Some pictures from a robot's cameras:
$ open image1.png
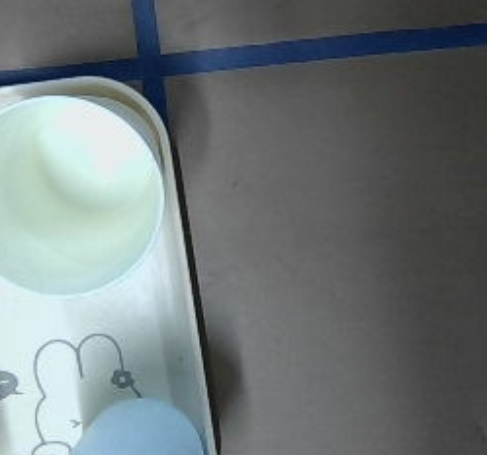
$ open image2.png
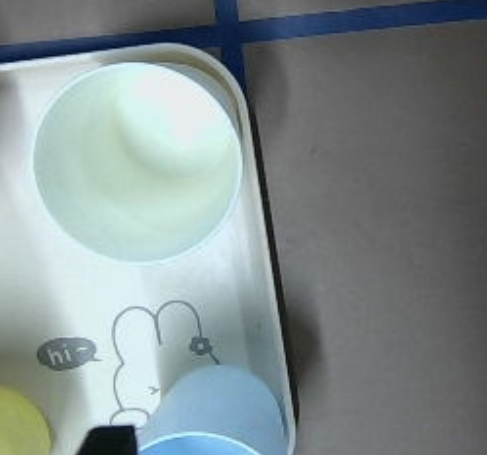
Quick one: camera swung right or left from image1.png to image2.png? Left.
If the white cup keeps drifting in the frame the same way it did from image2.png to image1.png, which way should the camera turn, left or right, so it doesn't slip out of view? Left.
